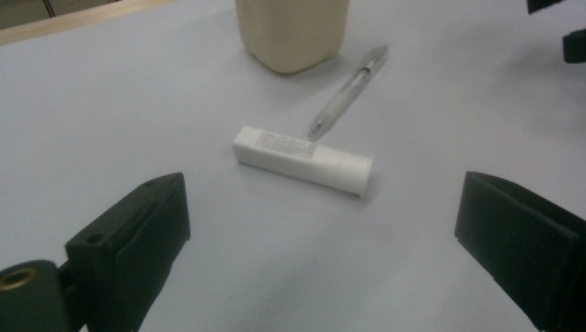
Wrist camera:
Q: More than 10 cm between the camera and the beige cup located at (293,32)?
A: yes
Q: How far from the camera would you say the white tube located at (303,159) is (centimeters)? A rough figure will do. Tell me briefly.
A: 19 cm.
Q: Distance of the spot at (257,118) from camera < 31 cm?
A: yes
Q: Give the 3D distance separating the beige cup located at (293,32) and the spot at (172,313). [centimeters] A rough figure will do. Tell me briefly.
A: Somewhere around 21 cm.
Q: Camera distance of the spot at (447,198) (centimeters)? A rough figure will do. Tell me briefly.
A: Roughly 19 cm.
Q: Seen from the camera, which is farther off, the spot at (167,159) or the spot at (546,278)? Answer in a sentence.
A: The spot at (167,159) is further.
